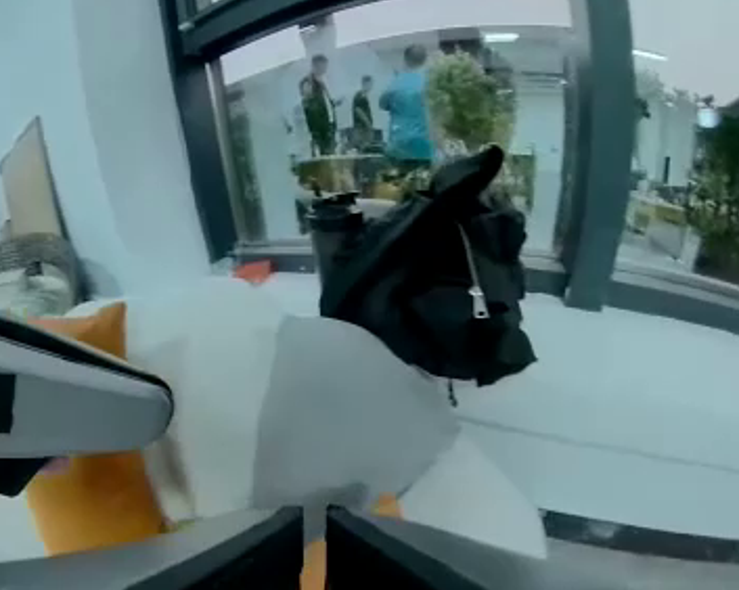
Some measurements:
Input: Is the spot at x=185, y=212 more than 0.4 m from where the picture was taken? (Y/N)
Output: Y
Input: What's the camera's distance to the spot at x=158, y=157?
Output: approximately 66.6 cm
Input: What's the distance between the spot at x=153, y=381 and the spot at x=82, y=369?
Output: approximately 3.8 cm
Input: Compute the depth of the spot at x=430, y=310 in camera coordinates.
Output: approximately 35.5 cm
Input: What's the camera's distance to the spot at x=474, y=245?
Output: approximately 40.7 cm
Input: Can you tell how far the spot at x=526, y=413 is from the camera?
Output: approximately 43.9 cm
